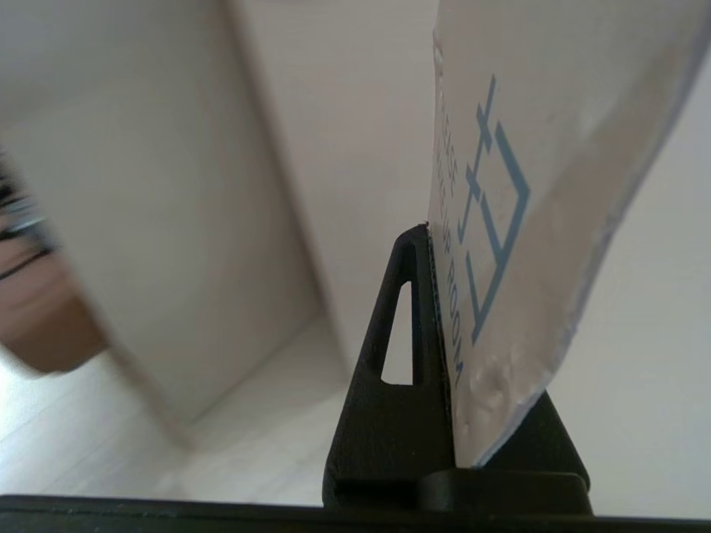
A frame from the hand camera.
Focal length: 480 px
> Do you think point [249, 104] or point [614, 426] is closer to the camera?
Closer: point [614, 426]
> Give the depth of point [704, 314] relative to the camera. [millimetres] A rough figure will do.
Depth: 354mm.
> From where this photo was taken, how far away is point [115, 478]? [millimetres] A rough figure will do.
Close to 1035mm.
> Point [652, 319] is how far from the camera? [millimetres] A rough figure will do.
Approximately 385mm.
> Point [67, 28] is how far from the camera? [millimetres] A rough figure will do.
596mm or so.
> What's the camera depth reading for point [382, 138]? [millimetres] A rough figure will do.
It's roughly 391mm from the lens.
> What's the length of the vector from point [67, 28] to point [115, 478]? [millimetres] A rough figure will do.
Somewhere around 873mm.
